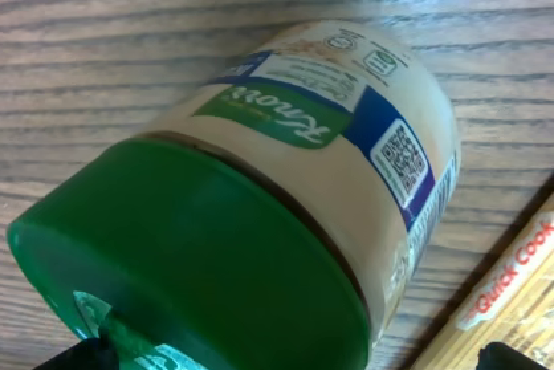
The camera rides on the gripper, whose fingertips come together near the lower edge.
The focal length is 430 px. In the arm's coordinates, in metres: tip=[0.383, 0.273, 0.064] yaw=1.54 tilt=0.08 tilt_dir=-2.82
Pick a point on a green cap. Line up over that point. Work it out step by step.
Green cap: pixel (171, 260)
Where the gripper would land: (302, 235)
Offset right in the image ≈ -0.018 m
Offset up in the image ≈ 0.034 m (measured in the arm's xy plane; from this camera angle, the point appears below the landing spot)
Image right, in the arm's axes = (cos(yaw), sin(yaw)) = (cos(1.54), sin(1.54)) = (0.031, 1.000)
Image up, in the arm's axes = (-sin(yaw), cos(yaw)) = (-1.000, 0.031)
Move = offset right × image right + offset up × image up = -0.018 × (0.031, 1.000) + 0.034 × (-1.000, 0.031) = (-0.035, -0.017) m
New position = tip + move = (0.383, 0.273) + (-0.035, -0.017) = (0.348, 0.256) m
Length of the move = √((-0.035)² + (-0.017)²) = 0.039 m
Lined up before moving (within 0.02 m)? 0.039 ≥ 0.02, so no
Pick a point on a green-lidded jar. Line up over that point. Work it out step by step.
Green-lidded jar: pixel (224, 246)
Where the gripper would land: (302, 235)
Offset right in the image ≈ -0.011 m
Offset up in the image ≈ 0.035 m (measured in the arm's xy plane; from this camera angle, the point appears below the landing spot)
Image right, in the arm's axes = (cos(yaw), sin(yaw)) = (cos(1.54), sin(1.54)) = (0.031, 1.000)
Image up, in the arm's axes = (-sin(yaw), cos(yaw)) = (-1.000, 0.031)
Move = offset right × image right + offset up × image up = -0.011 × (0.031, 1.000) + 0.035 × (-1.000, 0.031) = (-0.035, -0.010) m
New position = tip + move = (0.383, 0.273) + (-0.035, -0.010) = (0.348, 0.263) m
Length of the move = √((-0.035)² + (-0.010)²) = 0.036 m
Lined up before moving (within 0.02 m)? 0.036 ≥ 0.02, so no
